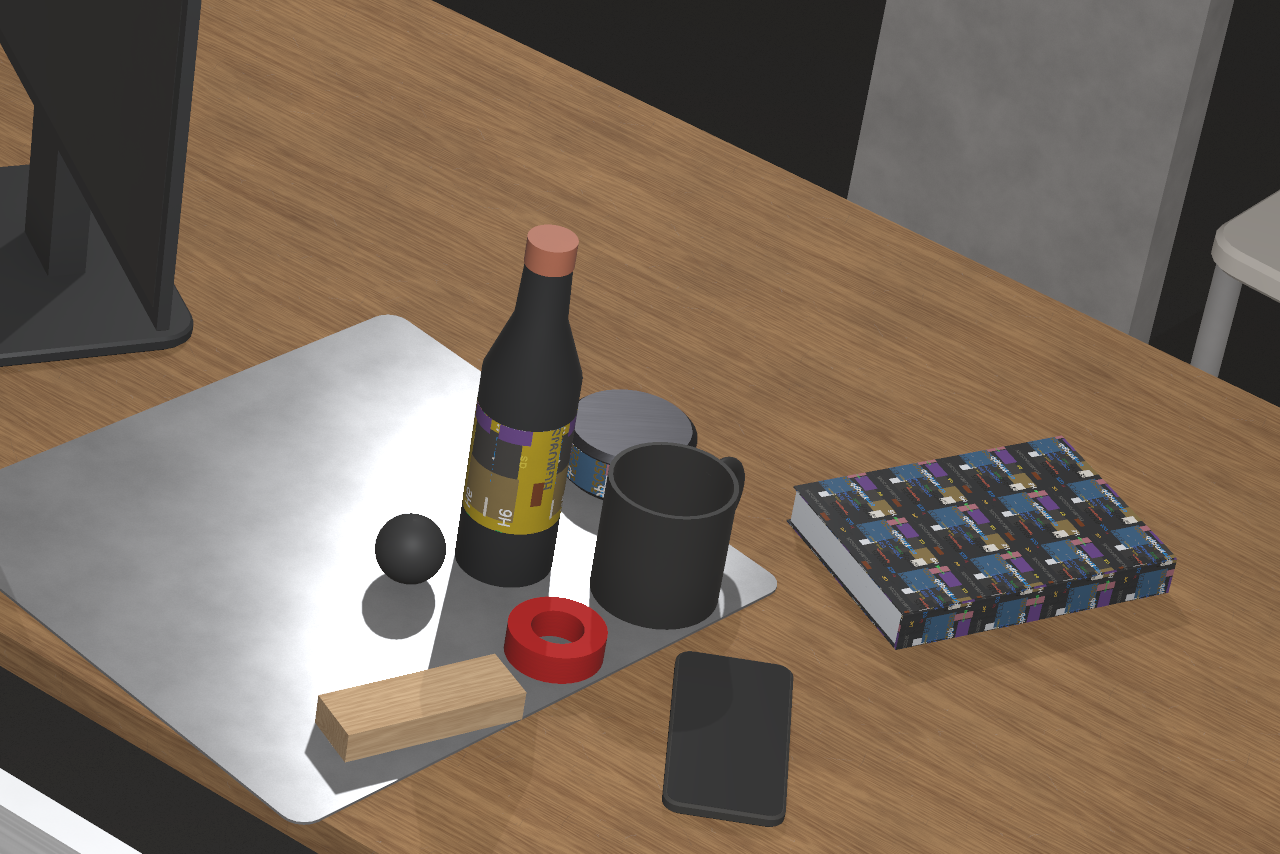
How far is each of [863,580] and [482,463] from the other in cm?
25.2

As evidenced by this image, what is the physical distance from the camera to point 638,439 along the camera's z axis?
270.3 centimetres

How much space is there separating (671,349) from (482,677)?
42.1 cm

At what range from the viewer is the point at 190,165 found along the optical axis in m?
2.965

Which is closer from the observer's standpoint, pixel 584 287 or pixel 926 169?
pixel 584 287

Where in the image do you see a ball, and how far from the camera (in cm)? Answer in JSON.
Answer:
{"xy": [410, 548], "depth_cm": 257.6}

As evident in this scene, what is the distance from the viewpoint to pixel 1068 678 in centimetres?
262.4

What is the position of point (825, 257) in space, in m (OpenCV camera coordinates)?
(0.128, -0.117, 2.985)

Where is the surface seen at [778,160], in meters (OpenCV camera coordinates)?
(0.158, -0.303, 4.934)

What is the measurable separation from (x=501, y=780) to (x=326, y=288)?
0.509 meters

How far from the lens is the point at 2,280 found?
2.797m

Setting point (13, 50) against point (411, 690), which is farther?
point (13, 50)

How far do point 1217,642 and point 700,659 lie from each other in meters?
0.337

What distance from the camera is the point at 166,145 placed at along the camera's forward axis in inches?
98.78

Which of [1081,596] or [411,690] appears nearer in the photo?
[411,690]

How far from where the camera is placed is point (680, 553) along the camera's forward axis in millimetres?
2571

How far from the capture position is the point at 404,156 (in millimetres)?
3015

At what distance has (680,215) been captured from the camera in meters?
3.003
